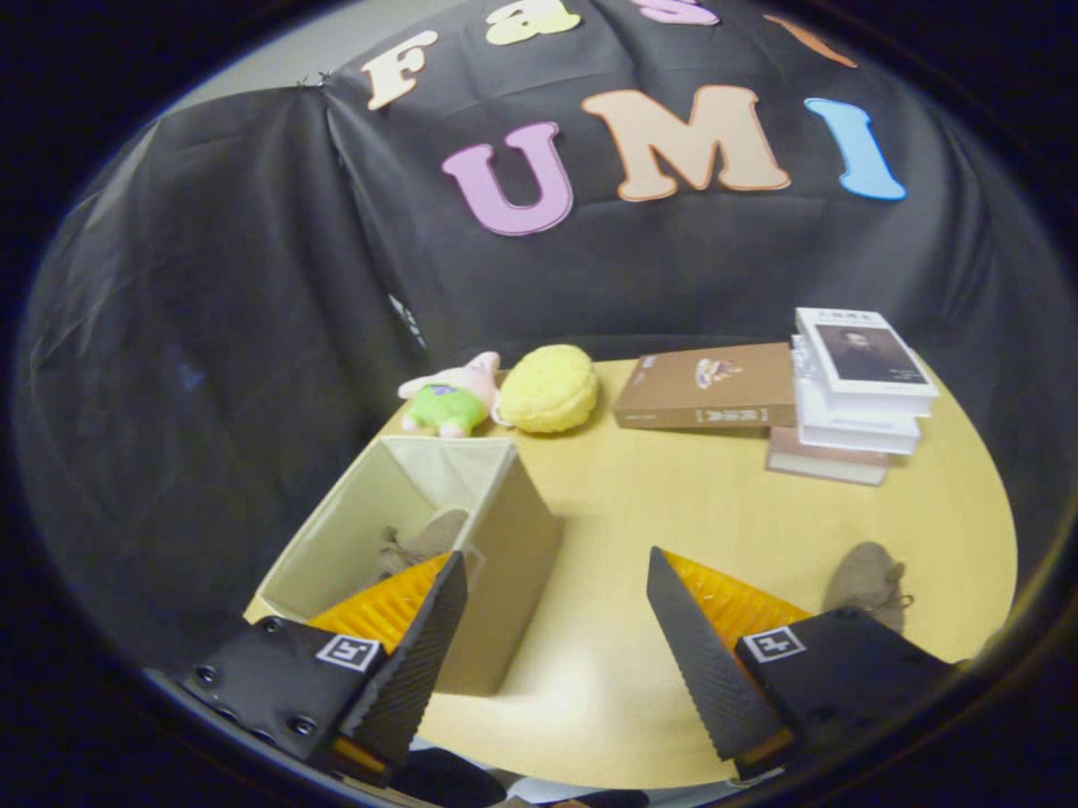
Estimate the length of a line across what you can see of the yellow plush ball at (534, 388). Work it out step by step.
Physical size: about 15.1 cm
Edges: (501, 388), (596, 388)
Apparent size = 596 - 501 = 95 px
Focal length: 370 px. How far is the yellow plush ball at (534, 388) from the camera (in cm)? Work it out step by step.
Depth = focal length * physical size / apparent size = 370 * 15.1 / 95 = 58.8 cm
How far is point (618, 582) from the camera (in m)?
0.35
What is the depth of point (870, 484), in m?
0.33
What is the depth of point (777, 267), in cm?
61.4
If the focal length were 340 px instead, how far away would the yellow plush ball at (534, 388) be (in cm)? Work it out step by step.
Depth = focal length * physical size / apparent size = 340 * 15.1 / 95 = 54.0 cm
